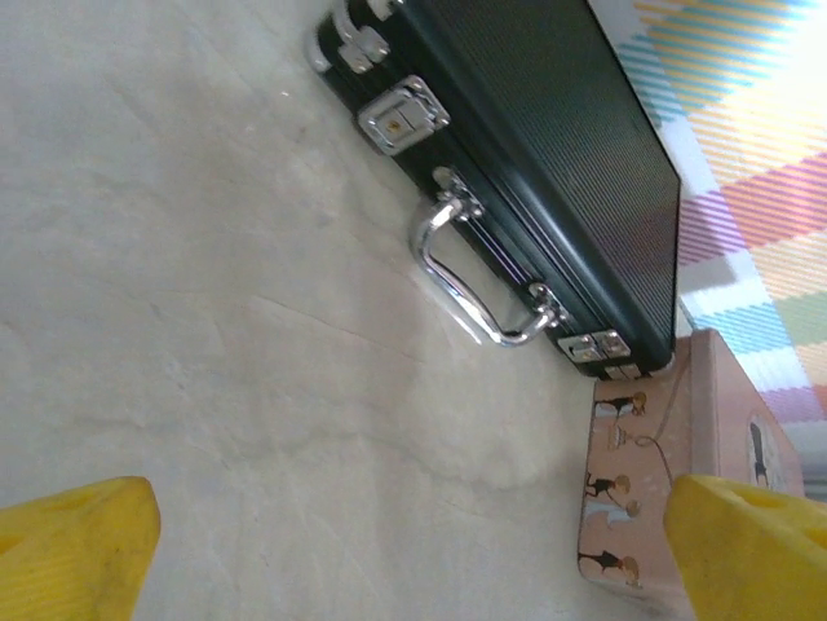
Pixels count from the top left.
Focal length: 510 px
Which vertical direction in the image is the black case @ (549, 141) from the pink tin @ (699, 419)? Answer up or down.
up
Taking the black case @ (549, 141) as the reference point, is the pink tin @ (699, 419) to the right or to the left in the picture?
right
Picture the gripper moving 10 cm forward the way it points: would its fingertips end up past the pink tin @ (699, 419)? Yes or no?
no
Moving forward 10 cm, would the gripper's fingertips stop short of the black case @ (549, 141)? Yes or no?
yes
